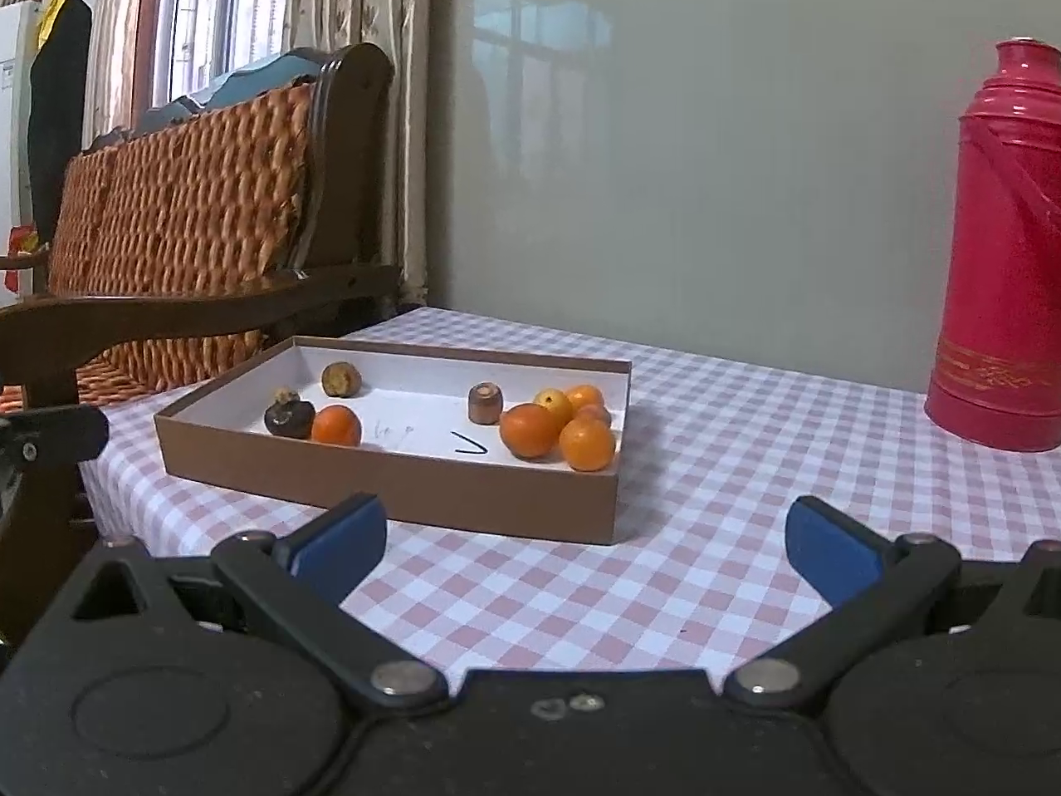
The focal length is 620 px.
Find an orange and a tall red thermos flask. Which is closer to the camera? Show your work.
Orange: pixel (586, 444), depth ≈ 42.3 cm
Tall red thermos flask: pixel (1038, 211), depth ≈ 37.2 cm
Compare the depths: 37.2 < 42.3
Closer: tall red thermos flask
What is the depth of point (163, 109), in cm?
114.2
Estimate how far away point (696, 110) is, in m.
0.695
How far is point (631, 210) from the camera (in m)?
0.770
